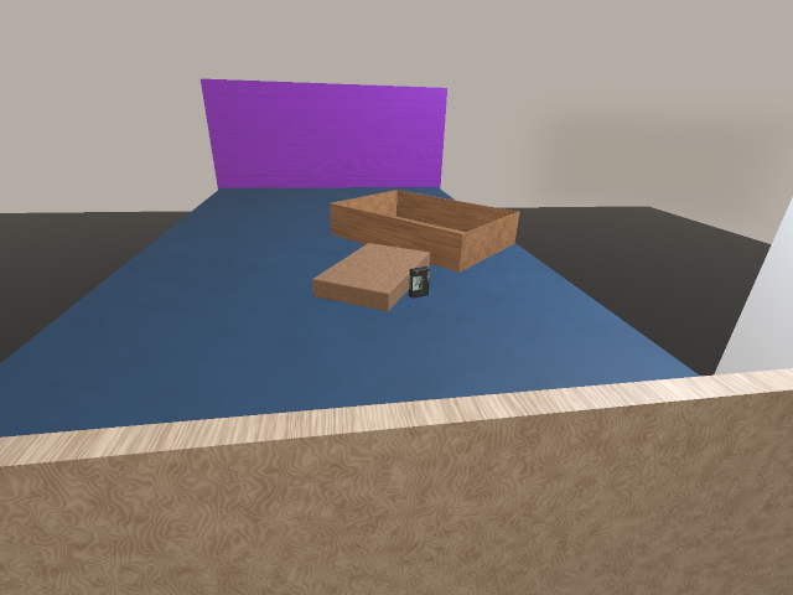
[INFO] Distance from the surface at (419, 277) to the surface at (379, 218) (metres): 0.271
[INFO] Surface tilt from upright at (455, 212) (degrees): 0
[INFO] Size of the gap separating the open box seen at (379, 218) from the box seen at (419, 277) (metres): 0.127
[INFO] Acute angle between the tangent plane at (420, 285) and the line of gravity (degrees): 0
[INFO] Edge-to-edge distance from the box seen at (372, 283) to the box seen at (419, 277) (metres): 0.009
